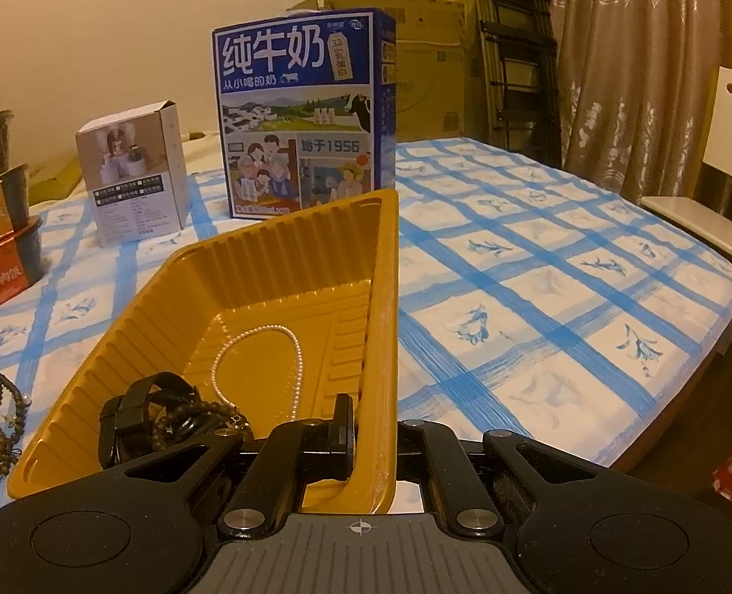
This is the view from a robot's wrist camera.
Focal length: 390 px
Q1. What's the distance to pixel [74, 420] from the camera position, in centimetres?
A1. 17.6

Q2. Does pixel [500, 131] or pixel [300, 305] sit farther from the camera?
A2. pixel [500, 131]

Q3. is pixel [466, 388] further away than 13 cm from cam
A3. yes

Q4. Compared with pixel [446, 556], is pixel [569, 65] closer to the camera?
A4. no

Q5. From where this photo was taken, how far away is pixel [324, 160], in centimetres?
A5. 47.1

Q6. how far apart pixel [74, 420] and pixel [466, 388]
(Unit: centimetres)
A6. 25.8

